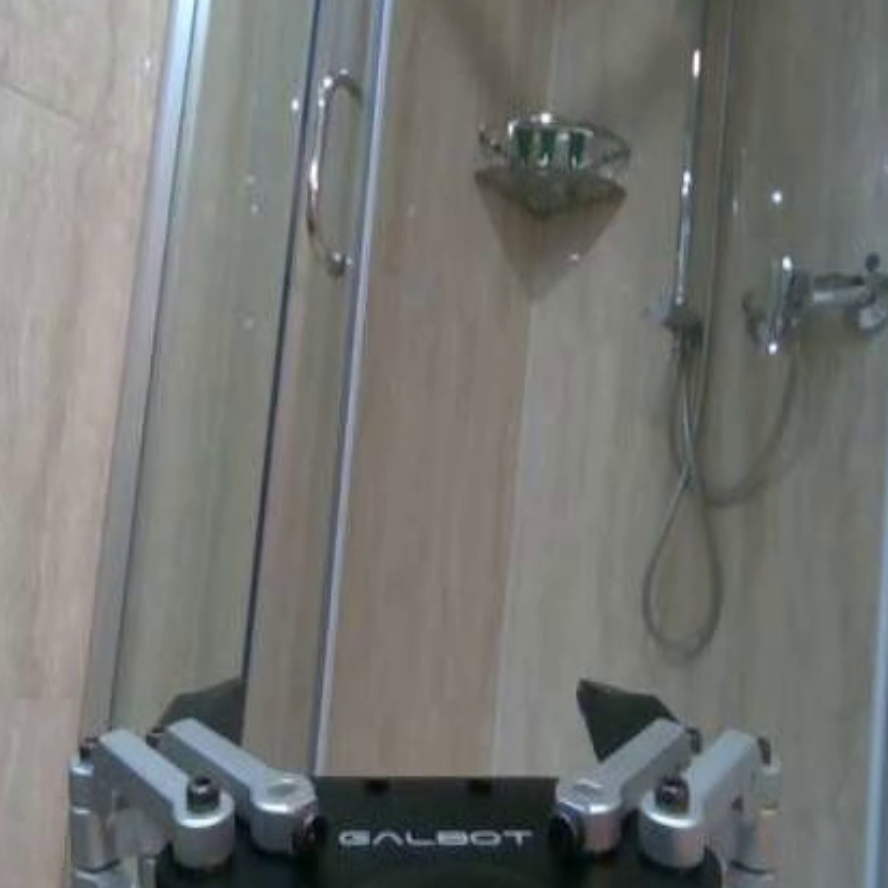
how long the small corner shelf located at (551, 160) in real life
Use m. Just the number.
0.275
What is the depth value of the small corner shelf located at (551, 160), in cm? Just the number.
142.3
